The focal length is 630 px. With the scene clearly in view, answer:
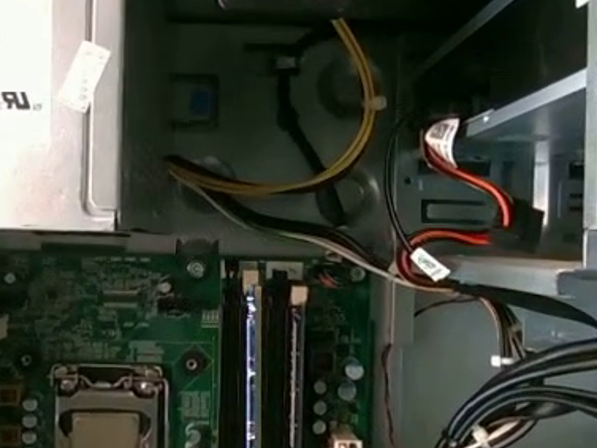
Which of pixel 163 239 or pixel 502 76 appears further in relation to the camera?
pixel 163 239

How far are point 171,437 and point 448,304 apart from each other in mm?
144

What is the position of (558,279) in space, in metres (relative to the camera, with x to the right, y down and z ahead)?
(0.062, 0.014, 0.160)

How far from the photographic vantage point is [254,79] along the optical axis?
0.974 feet

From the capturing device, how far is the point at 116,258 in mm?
277

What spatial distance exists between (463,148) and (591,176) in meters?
0.10

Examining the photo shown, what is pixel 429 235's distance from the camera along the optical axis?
0.819 ft

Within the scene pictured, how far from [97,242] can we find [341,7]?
0.17 m

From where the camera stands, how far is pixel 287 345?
268mm

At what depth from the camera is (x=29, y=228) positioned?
13.7 centimetres

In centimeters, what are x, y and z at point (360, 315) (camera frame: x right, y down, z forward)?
(2.7, 4.2, 29.0)

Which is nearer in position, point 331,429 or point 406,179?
point 331,429

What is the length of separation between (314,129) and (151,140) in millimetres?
113

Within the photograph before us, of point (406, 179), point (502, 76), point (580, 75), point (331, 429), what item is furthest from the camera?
point (406, 179)

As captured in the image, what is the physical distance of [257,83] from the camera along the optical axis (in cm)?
29.7

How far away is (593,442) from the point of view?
12.71 inches

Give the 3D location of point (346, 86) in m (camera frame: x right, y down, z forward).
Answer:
(0.021, -0.064, 0.302)

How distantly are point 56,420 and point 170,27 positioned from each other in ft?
0.61

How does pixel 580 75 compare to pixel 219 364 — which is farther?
pixel 219 364

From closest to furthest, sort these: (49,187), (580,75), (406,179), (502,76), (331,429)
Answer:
(49,187) < (580,75) < (502,76) < (331,429) < (406,179)

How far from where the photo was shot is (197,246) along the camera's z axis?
28.8 centimetres

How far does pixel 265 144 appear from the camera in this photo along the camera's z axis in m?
0.30

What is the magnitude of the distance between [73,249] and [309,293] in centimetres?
10.9
